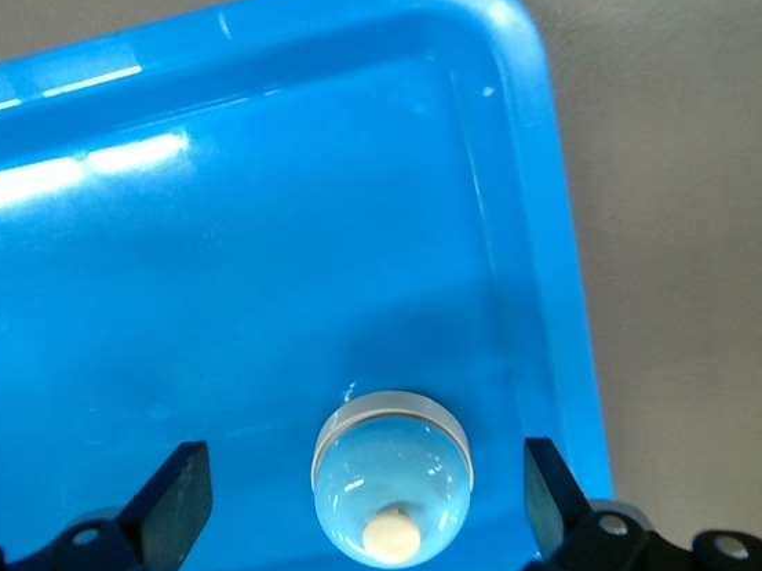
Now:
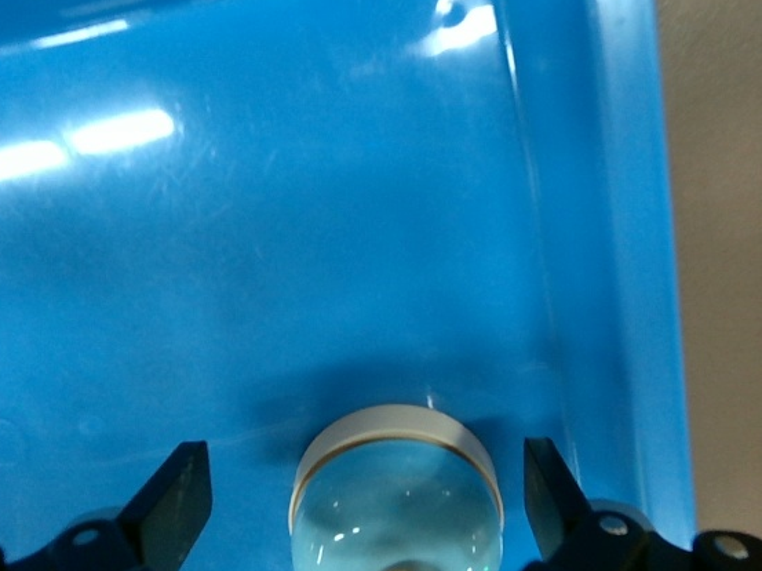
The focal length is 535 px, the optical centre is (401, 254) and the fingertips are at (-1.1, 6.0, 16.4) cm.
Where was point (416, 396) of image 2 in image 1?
[404, 383]
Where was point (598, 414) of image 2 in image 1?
[535, 388]
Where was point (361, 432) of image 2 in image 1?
[363, 412]
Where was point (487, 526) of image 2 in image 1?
[458, 479]
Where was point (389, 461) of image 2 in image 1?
[384, 432]
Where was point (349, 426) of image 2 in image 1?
[354, 408]
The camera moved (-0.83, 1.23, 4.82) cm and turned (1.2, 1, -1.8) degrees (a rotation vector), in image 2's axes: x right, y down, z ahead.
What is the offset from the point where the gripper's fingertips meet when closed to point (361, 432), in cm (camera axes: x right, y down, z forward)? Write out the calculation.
Match in image 1: (363, 412)
Lens distortion: small
With the camera's turn undone = (363, 412) rotated by (-1.2, -1, 1.8) degrees = (348, 423)
Parallax in x = 348 - 361 = -13 px
Pixels from centre = 348 - 401 = -53 px
Depth = (focal length × move right - pixels from centre × move ahead) / parallax = (535 × (-0.83) - (-53) × 4.82) / (-13) = (-444.05 - (-255.46)) / (-13) = -188.59 / (-13) = 14.5 cm
Right of the camera = (x - centre x) × depth / focal length = (361 - 401) × 14.5 / 535 = -1.1 cm
Down from the camera = (y - centre y) × depth / focal length = (432 - 254) × 14.5 / 535 = 4.8 cm
From the fingertips = (right, down, depth) - fingertips = (-1.1, 4.8, 14.5) - (-1.1, 6.0, 16.4) = (0.0, -1.2, -1.9) cm
Would closing now pinch that exact spot? maybe
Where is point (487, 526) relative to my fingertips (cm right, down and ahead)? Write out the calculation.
Match in image 1: (458, 479)
Lens distortion: small
With the camera's turn undone = (458, 479) rotated by (-1.2, -1, 1.8) degrees = (442, 493)
Parallax in x = 442 - 487 = -45 px
Pixels from centre = 442 - 401 = 41 px
Depth = (focal length × move right - pixels from centre × move ahead) / parallax = (535 × (-0.83) - 41 × 4.82) / (-45) = (-444.05 - 197.62) / (-45) = -641.67 / (-45) = 14.3 cm
Right of the camera = (x - centre x) × depth / focal length = (487 - 401) × 14.3 / 535 = 2.3 cm
Down from the camera = (y - centre y) × depth / focal length = (526 - 254) × 14.3 / 535 = 7.3 cm
From the fingertips = (right, down, depth) - fingertips = (2.3, 7.3, 14.3) - (-1.1, 6.0, 16.4) = (3.4, 1.3, -2.1) cm
Would closing now pinch that exact spot? maybe
